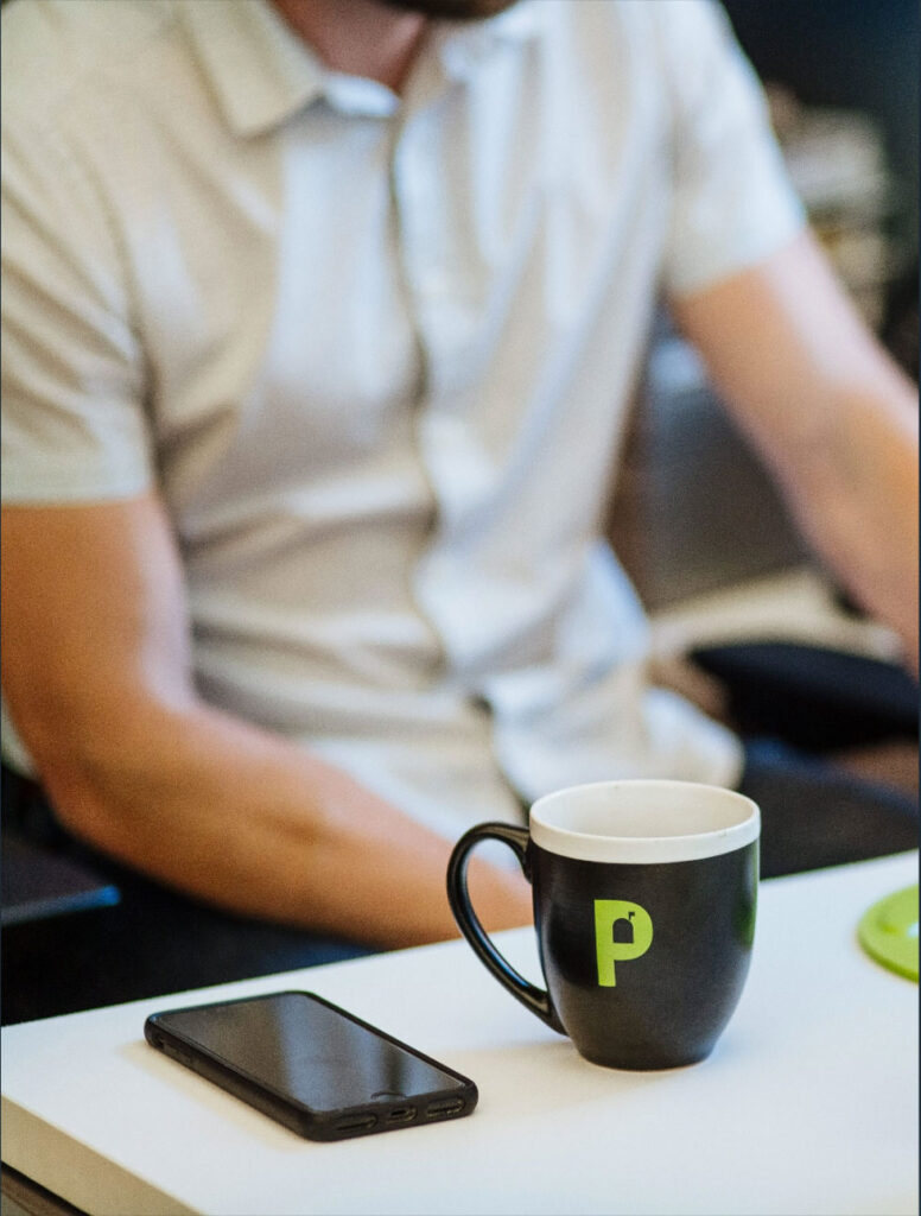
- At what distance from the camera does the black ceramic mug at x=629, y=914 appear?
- 938 mm
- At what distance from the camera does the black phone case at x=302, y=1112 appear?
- 932 mm
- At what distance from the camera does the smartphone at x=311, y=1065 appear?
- 957 mm
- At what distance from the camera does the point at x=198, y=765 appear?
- 1161 mm
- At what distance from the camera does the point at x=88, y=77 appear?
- 1070 mm
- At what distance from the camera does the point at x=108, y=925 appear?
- 1062 mm
